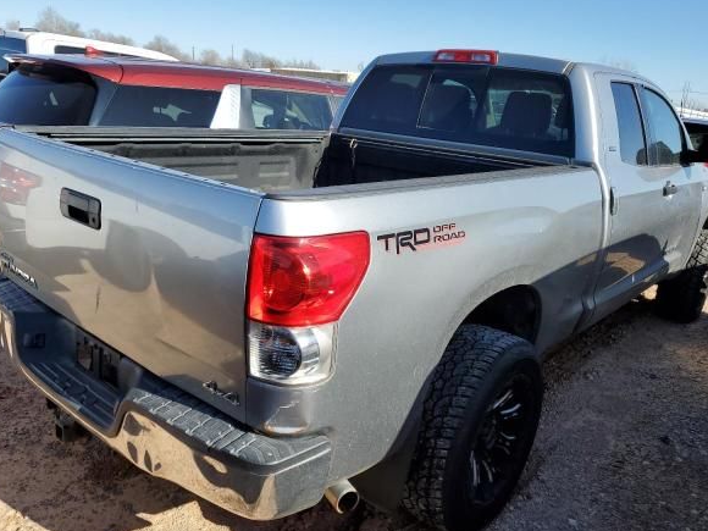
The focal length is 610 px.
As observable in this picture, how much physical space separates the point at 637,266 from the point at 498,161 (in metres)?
1.23

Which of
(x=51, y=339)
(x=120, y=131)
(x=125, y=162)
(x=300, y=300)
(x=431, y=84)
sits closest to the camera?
(x=300, y=300)

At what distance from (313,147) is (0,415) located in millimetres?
2321

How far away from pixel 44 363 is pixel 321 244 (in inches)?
56.9

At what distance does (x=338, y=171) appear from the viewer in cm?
391

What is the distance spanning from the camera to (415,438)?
7.09 ft

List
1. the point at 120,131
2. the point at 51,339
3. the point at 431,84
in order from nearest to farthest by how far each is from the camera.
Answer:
the point at 51,339 → the point at 120,131 → the point at 431,84

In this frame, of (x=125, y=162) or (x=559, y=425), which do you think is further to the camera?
(x=559, y=425)

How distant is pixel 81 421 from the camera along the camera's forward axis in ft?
7.12

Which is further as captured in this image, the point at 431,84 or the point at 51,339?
the point at 431,84

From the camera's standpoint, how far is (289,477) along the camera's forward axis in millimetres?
1705

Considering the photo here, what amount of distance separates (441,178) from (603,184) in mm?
1270

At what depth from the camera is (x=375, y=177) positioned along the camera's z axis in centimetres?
370

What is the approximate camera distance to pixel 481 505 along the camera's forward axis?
250cm

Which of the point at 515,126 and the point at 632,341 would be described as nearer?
the point at 515,126

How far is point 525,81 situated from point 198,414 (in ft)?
8.61

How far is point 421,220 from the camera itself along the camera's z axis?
1.94m

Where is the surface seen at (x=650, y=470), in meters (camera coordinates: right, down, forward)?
(1.51, 1.05, 3.10)

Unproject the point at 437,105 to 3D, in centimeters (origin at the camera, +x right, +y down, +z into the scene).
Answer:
(52, -99, 376)

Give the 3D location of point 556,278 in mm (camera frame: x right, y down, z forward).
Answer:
(932, 62, 2793)

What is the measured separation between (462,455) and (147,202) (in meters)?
1.43

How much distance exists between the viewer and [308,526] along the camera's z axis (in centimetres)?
259

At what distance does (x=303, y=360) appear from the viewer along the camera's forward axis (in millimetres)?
1688
